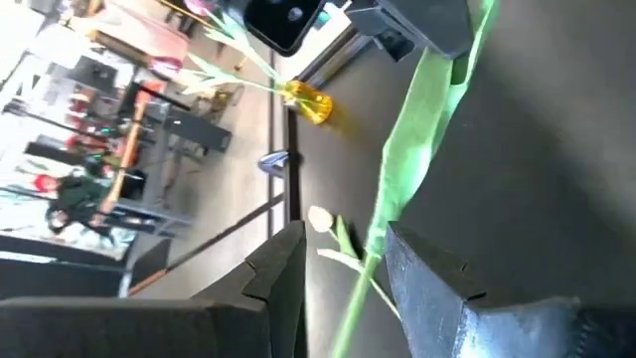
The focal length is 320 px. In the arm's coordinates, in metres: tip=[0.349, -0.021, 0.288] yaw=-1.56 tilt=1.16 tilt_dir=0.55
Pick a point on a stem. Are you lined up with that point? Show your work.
Stem: pixel (398, 189)
Spot straight below the gripper: (595, 322)
Error right in the image: about 0.011 m, ignoring height (the point only appears left of the landing spot because of the viewpoint)
Error up in the image: about 0.020 m
Image right, in the arm's axes = (cos(yaw), sin(yaw)) = (cos(-1.56), sin(-1.56)) = (0.011, -1.000)
Image up, in the arm's axes = (-sin(yaw), cos(yaw)) = (1.000, 0.011)
Move = error right * image right + error up * image up = 0.011 * (0.011, -1.000) + 0.020 * (1.000, 0.011) = (0.020, -0.011) m
New position = tip + move = (0.349, -0.021) + (0.020, -0.011) = (0.369, -0.032) m
Distance to move = sqrt(0.020^2 + (-0.011)^2) = 0.023 m
Lined up (within 0.02 m)? 0.023 >= 0.02, so no
